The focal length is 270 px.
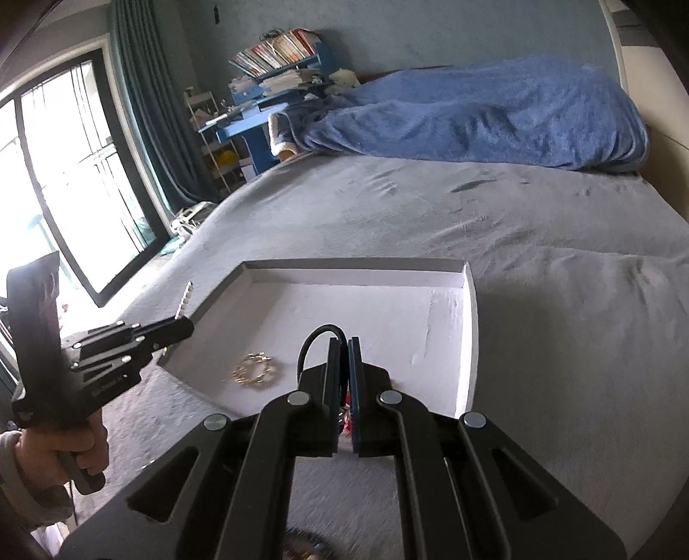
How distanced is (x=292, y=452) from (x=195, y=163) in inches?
87.85

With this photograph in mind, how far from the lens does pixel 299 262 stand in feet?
1.04

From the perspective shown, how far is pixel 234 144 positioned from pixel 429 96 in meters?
1.77

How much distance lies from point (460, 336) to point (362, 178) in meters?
0.52

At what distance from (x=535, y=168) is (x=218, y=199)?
2041 millimetres

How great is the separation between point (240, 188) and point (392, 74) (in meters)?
0.83

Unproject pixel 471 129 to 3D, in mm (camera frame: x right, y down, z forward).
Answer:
(394, -461, 631)

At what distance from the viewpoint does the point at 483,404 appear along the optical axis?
16.4 centimetres

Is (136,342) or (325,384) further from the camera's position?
(136,342)

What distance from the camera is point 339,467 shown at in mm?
155

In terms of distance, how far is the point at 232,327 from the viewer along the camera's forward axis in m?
0.30

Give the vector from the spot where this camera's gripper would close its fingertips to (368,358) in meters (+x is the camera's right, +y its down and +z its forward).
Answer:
(0.023, 0.030, 0.097)

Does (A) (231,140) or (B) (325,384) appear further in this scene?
(A) (231,140)

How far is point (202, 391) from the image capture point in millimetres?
233

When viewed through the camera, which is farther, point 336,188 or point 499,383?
point 336,188

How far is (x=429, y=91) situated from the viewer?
2.512ft

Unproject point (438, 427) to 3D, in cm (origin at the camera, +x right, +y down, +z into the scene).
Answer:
(2.9, 4.3, 6.7)

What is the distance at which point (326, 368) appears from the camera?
100mm

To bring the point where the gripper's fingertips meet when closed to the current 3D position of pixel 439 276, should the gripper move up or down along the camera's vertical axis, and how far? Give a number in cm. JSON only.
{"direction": "up", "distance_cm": 4.3}

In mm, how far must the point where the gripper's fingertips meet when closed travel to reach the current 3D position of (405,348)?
111

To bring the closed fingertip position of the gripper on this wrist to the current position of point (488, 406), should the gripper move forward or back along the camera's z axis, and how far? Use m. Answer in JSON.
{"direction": "forward", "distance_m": 0.032}

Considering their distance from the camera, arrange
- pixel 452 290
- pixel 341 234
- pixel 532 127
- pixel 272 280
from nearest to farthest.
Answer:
1. pixel 452 290
2. pixel 272 280
3. pixel 341 234
4. pixel 532 127

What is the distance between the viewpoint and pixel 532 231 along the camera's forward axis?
0.31 meters

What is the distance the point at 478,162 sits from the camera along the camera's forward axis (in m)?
0.64

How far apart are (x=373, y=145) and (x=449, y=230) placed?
0.59 meters

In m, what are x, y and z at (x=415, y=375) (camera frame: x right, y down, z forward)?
(0.061, 0.075, 0.200)

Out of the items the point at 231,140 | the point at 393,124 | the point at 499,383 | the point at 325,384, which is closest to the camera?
the point at 325,384
